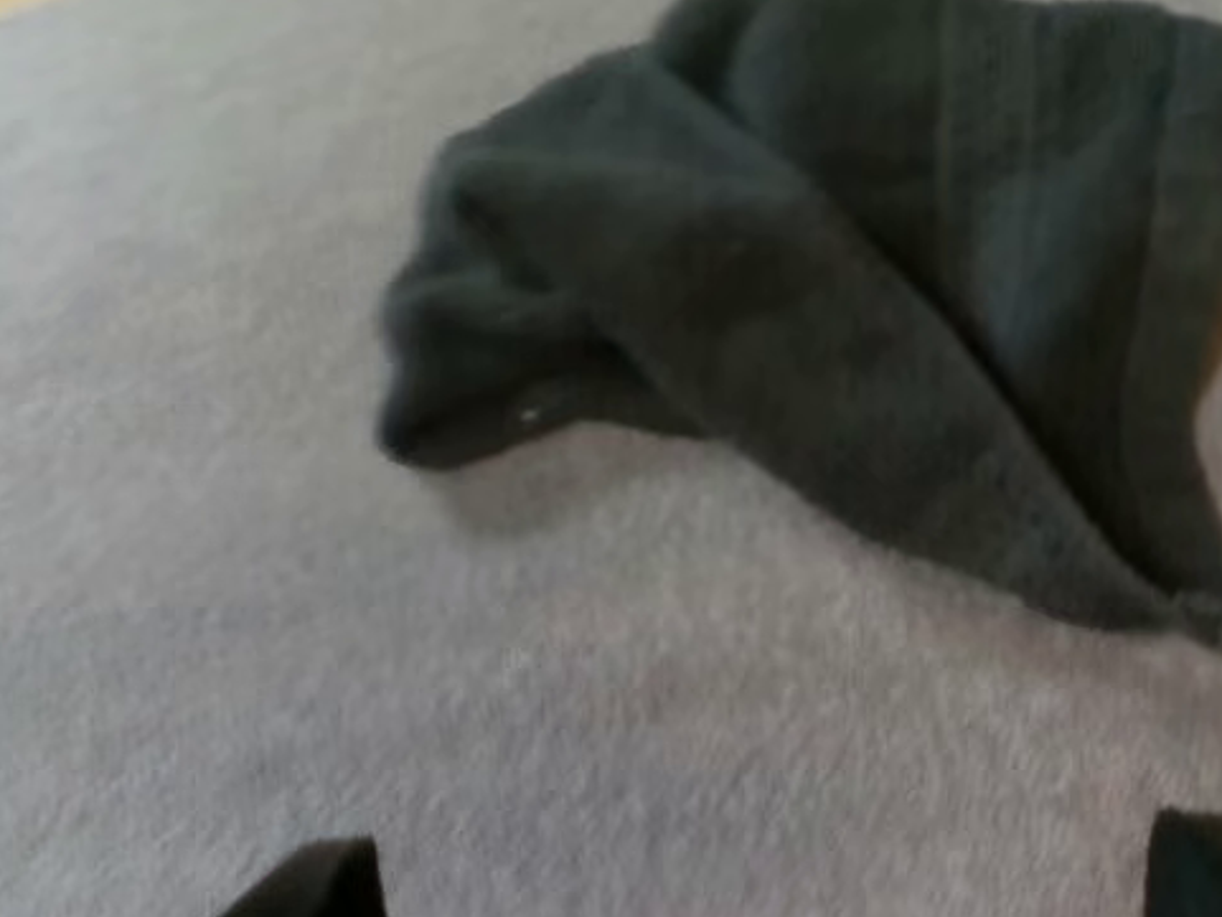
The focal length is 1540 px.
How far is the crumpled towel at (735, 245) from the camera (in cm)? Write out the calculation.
Physical size ≈ 19.8 cm
Endpoints: (425, 189), (1215, 333)
Size in the image = √((1215 - 425)² + (333 - 189)²) = 803 px
Depth = focal length × physical size / size in the image = 1540 × 19.8 / 803 = 38.0 cm
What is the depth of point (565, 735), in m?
0.370
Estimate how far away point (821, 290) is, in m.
0.354
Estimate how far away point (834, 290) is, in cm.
35.3
